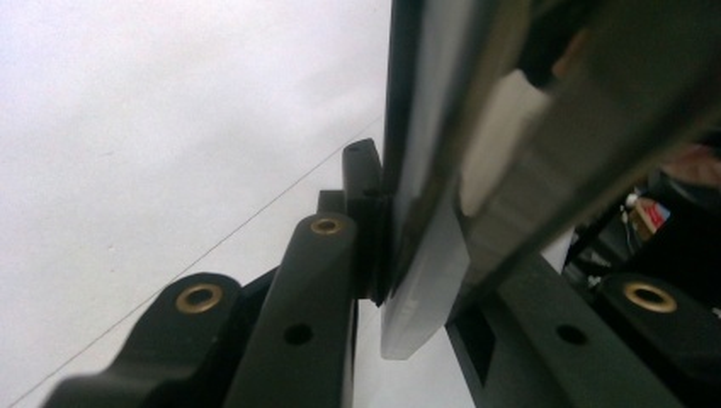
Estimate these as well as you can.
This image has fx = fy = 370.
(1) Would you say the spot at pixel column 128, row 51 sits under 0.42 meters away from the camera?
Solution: Yes.
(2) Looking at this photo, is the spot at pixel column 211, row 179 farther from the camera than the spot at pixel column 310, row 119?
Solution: No.
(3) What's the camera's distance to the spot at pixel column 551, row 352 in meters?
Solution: 0.050 meters.
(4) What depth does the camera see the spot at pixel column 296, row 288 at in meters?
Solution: 0.062 meters.
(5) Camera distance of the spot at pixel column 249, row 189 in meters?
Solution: 0.222 meters.
